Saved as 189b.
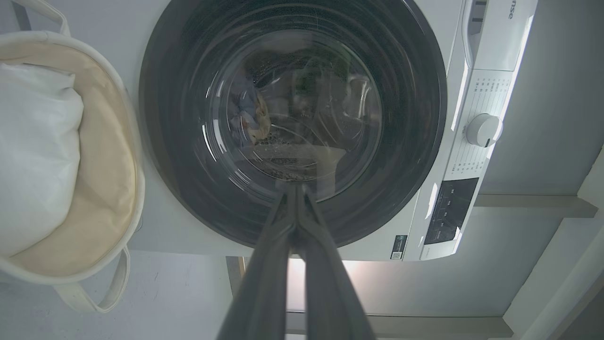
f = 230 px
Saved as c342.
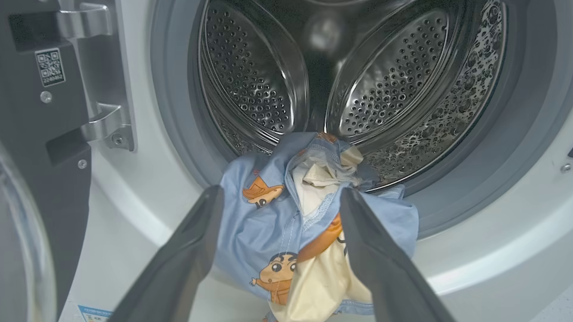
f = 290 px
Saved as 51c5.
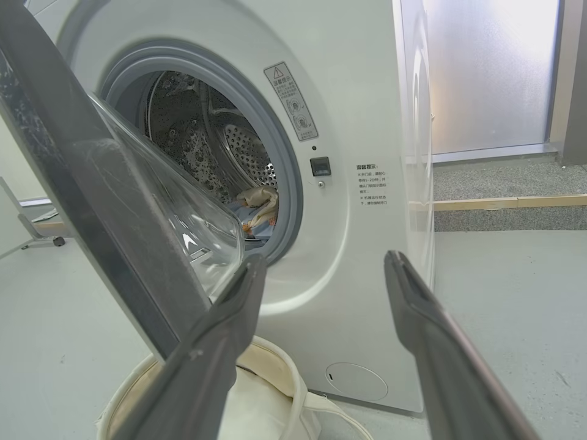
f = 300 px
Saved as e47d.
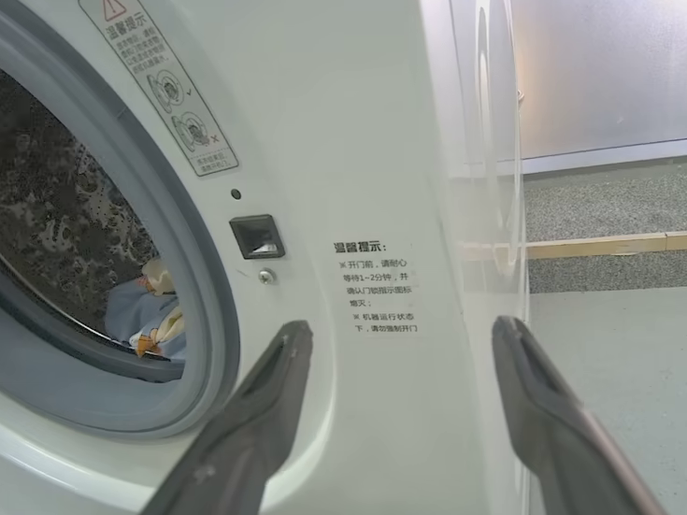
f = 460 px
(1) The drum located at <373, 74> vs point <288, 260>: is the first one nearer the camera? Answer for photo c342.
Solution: No
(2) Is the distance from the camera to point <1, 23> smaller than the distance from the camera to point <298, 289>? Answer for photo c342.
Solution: Yes
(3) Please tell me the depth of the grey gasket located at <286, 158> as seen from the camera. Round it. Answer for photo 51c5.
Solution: 37 cm
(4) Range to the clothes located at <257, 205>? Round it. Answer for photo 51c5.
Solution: 57 cm
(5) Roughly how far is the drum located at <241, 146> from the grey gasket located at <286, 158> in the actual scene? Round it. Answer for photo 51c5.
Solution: 51 cm
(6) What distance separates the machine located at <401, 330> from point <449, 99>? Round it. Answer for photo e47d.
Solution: 10 cm
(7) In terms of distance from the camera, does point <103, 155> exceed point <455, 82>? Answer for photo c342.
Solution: No
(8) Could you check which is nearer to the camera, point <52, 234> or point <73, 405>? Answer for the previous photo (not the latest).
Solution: Point <73, 405>
